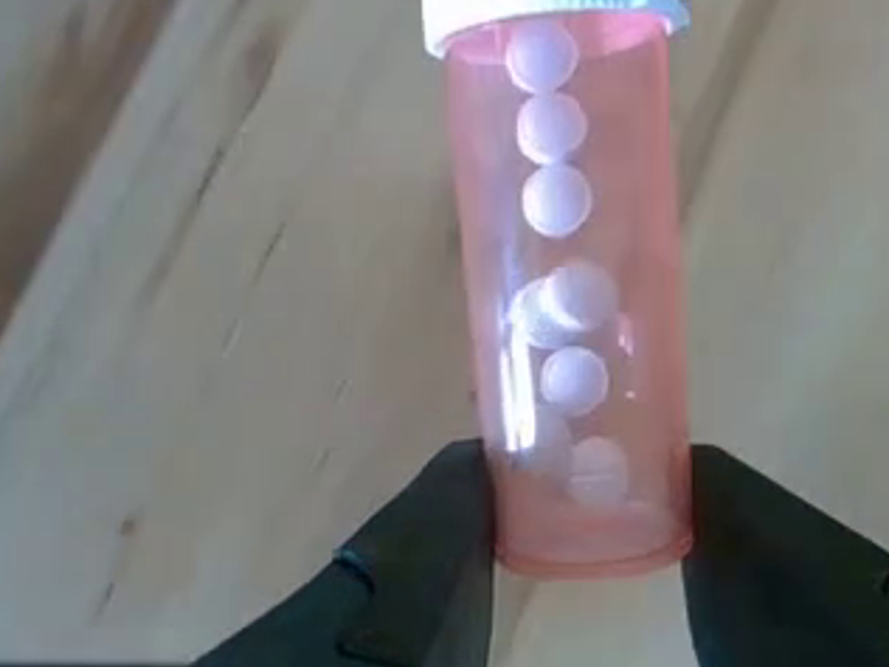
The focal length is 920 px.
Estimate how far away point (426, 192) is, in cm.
15.8
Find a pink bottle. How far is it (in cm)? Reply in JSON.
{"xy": [552, 9], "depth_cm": 8.9}
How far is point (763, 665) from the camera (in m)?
0.078
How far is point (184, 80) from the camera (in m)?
0.149
